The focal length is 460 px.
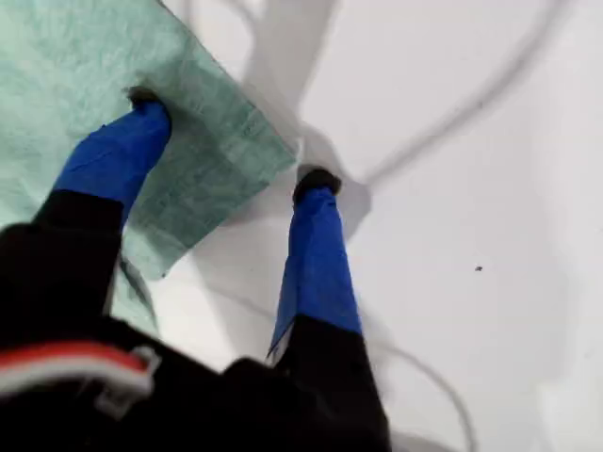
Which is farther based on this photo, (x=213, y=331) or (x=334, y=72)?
(x=213, y=331)

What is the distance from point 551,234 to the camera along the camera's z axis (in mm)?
187

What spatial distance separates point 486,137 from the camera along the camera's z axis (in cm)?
17.7

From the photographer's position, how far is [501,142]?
0.177 metres

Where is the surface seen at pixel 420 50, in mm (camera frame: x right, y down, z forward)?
(45, -64, 170)

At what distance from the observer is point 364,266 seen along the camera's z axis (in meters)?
0.220

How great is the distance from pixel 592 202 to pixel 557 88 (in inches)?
1.83

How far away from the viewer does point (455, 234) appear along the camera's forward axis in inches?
7.85

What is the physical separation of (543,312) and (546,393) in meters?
0.045

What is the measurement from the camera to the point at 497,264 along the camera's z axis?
0.199 meters

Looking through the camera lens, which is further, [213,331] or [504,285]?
[213,331]

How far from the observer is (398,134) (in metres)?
0.186

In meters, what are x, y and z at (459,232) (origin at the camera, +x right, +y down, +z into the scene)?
(0.069, 0.002, 0.198)

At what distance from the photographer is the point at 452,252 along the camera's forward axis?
0.203 m

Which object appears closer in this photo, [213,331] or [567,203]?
[567,203]

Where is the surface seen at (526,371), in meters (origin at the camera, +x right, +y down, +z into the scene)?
(0.106, 0.068, 0.217)

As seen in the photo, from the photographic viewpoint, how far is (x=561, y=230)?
0.606ft

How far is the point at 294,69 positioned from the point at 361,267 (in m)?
0.096

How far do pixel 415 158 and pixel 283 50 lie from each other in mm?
68

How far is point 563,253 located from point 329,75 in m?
0.119
